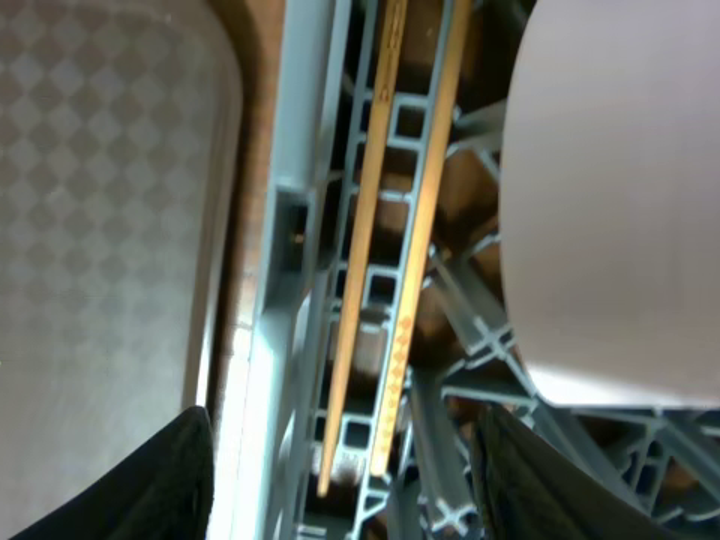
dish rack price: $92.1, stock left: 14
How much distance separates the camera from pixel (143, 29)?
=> 0.192 meters
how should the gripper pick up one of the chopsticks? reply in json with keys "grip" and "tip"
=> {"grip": "pinch it gently across its thin width", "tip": "lift it slowly so it doesn't catch on the rack's bars"}
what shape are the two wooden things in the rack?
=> they're long, thin and straight, like sticks.
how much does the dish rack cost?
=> $92.1
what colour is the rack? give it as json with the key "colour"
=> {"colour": "grey"}
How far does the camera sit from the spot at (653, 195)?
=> 0.095 meters
